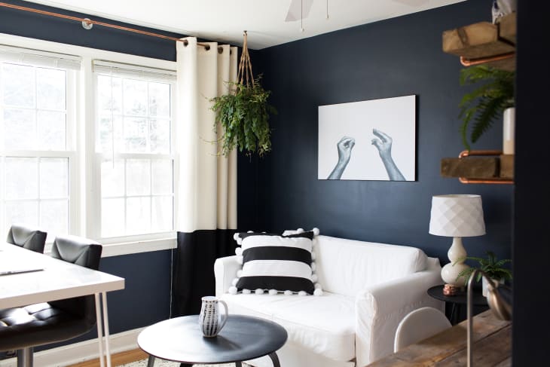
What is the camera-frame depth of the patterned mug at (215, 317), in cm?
263.7
